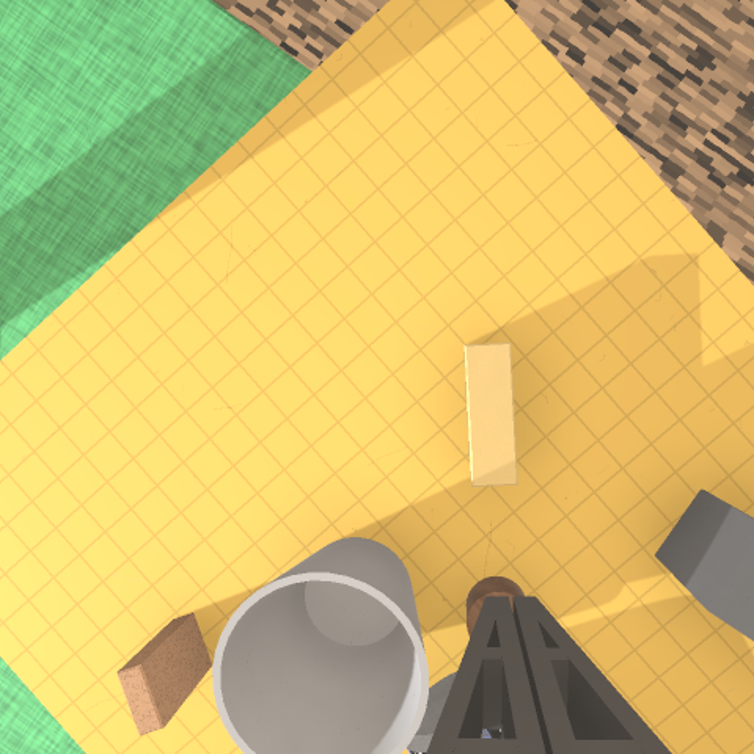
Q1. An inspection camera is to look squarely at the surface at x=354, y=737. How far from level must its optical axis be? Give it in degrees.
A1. Roughly 8 degrees

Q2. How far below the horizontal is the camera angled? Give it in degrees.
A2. Roughly 83 degrees

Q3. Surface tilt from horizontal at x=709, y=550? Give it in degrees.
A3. Roughly 90 degrees

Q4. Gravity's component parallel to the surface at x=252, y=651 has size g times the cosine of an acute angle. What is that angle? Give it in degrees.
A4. Roughly 8 degrees

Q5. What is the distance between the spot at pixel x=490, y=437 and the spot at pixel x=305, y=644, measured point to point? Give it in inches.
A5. Roughly 5.2 in

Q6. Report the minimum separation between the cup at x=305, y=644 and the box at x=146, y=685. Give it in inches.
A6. Roughly 1.8 in

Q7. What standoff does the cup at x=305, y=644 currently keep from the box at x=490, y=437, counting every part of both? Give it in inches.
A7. Roughly 2.0 in

